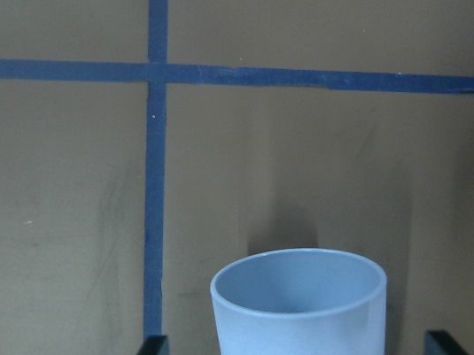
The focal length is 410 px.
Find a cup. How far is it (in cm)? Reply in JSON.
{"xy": [299, 335], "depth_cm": 15.3}
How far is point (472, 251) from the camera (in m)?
0.232
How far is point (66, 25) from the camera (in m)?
0.212
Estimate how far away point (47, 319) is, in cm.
22.4
